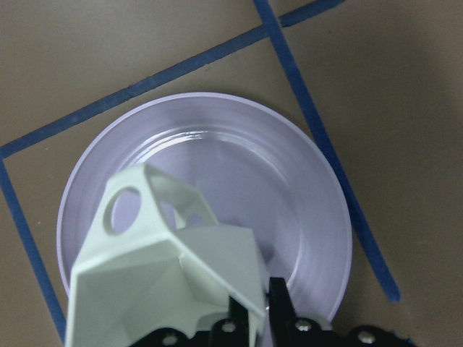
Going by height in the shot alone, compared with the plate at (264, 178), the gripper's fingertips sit lower.
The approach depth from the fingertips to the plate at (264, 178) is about 0.082 metres.
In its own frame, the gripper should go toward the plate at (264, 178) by 0.010 metres right and 0.046 metres up.
